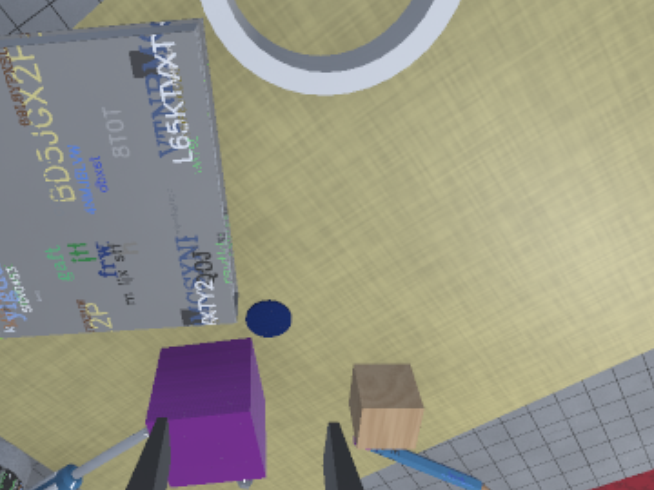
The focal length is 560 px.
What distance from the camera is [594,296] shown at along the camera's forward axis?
310 mm

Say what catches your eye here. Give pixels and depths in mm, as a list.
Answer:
- block (386, 405): 298 mm
- coin (267, 318): 294 mm
- cube (211, 412): 262 mm
- pencil (431, 469): 364 mm
- screwdriver (69, 478): 335 mm

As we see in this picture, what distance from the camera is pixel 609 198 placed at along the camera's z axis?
27.8 centimetres

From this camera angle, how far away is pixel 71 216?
8.89 inches

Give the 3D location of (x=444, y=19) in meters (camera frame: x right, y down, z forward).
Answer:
(0.040, -0.079, 0.200)

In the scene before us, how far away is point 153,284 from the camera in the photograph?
0.817 feet

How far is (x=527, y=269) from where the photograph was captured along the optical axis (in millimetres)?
296

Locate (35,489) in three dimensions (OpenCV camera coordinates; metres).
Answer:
(-0.186, 0.155, 0.342)

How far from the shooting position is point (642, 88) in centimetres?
24.9

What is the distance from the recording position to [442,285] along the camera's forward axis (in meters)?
0.296

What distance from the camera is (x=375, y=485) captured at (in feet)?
1.272
